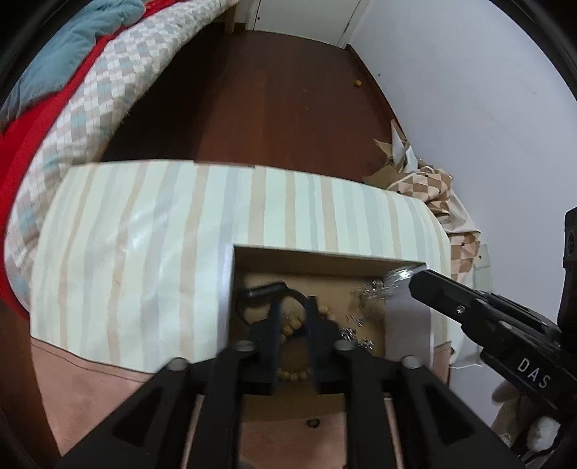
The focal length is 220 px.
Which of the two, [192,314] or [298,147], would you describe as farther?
[298,147]

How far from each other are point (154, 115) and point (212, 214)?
0.91 meters

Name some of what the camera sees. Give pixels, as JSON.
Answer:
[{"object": "small ring", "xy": [312, 423]}, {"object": "pink cloth", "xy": [79, 393]}, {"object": "black band", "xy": [263, 290]}, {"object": "wooden bead bracelet", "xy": [292, 325]}, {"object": "open cardboard box", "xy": [231, 289]}, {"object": "bed", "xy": [90, 83]}]

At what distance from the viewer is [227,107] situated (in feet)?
2.71

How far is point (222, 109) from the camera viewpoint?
0.82 metres

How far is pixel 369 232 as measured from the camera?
25.6 cm

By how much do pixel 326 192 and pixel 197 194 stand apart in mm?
148

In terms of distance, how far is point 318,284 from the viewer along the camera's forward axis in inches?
8.61

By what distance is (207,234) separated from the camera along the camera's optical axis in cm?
20.7

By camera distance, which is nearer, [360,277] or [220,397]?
[220,397]

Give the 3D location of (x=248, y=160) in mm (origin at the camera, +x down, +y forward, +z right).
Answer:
(-313, 767, -154)

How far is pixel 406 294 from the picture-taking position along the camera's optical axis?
0.20 meters

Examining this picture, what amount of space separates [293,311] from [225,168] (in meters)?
0.17

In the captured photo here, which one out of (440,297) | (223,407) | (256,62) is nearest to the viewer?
(223,407)

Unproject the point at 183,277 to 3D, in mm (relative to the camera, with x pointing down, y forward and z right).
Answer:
(31, 189, -100)

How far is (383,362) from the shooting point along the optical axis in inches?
2.96

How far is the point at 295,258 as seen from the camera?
6.50 inches

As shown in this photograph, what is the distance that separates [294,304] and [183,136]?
2.723 feet
